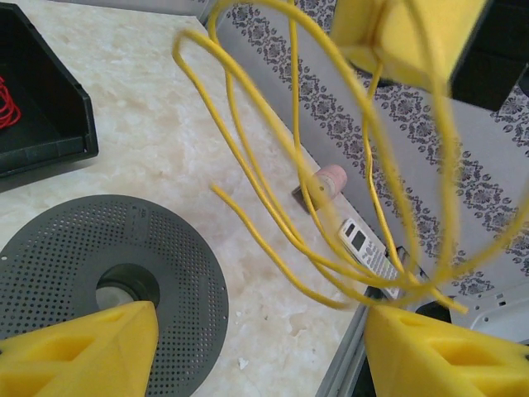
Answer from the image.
Ignoring sideways offset, the grey perforated disc is ahead of the fingertips along the gripper's axis by 0.138 metres.
In the left-right direction, the grey perforated disc is displaced from the claw by 0.165 metres to the left.
